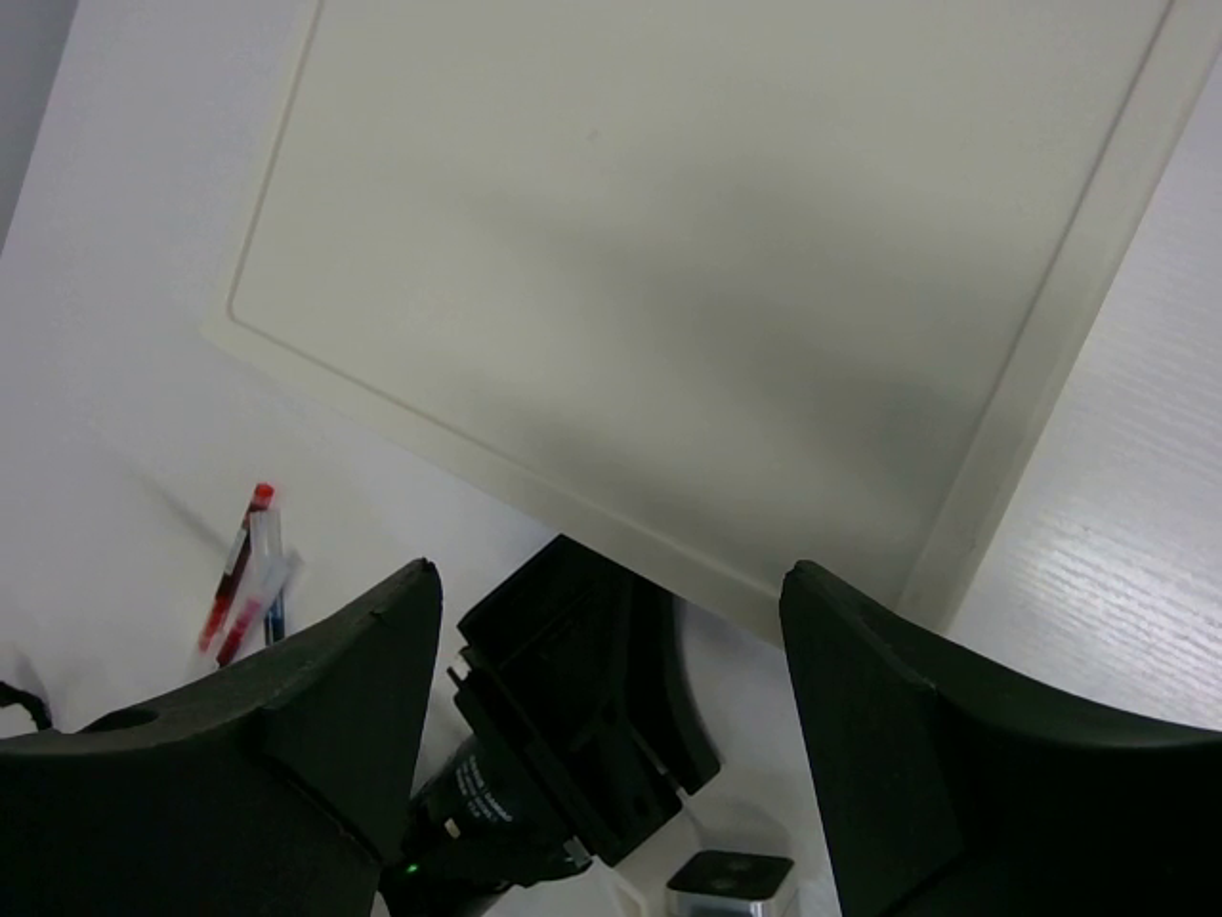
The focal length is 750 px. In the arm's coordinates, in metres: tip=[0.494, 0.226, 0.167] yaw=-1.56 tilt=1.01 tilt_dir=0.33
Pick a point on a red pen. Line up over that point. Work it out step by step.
Red pen: at (235, 564)
Spot straight below the gripper: (653, 570)
Gap right in the picture ≈ -0.342 m
Gap up in the picture ≈ -0.011 m
Picture right, in the arm's axes = (cos(yaw), sin(yaw)) = (cos(-1.56), sin(-1.56)) = (0.011, -1.000)
Picture up, in the arm's axes = (-sin(yaw), cos(yaw)) = (1.000, 0.011)
Move = gap right * picture right + gap up * picture up = -0.342 * (0.011, -1.000) + (-0.011) * (1.000, 0.011) = (-0.015, 0.342) m
Goal = tip + move = (0.494, 0.226) + (-0.015, 0.342) = (0.479, 0.568) m
Length of the move = sqrt((-0.015)^2 + 0.342^2) = 0.342 m
Lined up already (within 0.02 m)? 0.342 >= 0.02, so no
